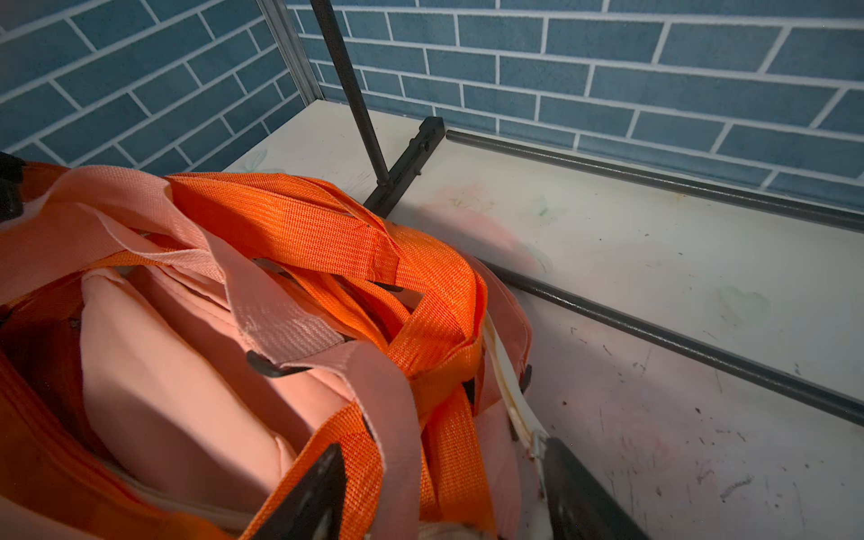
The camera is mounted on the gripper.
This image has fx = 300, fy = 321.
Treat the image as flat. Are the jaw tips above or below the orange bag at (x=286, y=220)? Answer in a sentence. In the image, the jaw tips are below the orange bag at (x=286, y=220).
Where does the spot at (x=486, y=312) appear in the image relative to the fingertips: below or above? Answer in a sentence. In the image, the spot at (x=486, y=312) is above the fingertips.
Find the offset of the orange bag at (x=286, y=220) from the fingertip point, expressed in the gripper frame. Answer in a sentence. The fingertips need to go 104 millimetres to the left, 29 millimetres up and 140 millimetres forward.
